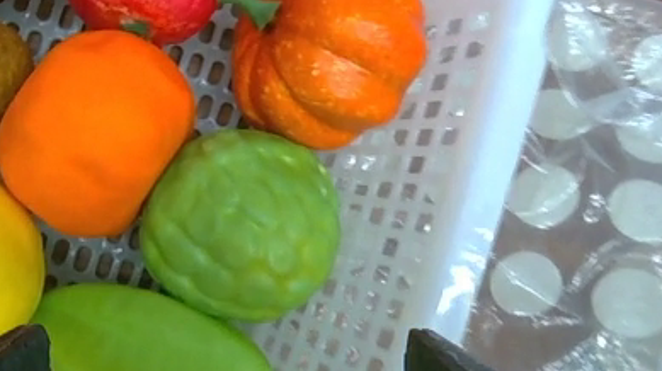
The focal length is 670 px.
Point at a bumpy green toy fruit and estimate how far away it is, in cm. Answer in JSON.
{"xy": [239, 223], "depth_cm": 22.8}
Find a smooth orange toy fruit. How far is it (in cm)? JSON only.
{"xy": [91, 130], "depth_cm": 21.6}
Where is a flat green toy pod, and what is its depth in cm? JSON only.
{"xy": [154, 368], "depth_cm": 24.0}
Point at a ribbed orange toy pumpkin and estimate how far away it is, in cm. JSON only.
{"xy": [329, 31], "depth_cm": 22.5}
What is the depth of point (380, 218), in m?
0.244
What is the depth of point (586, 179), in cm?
29.6
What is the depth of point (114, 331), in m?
0.243
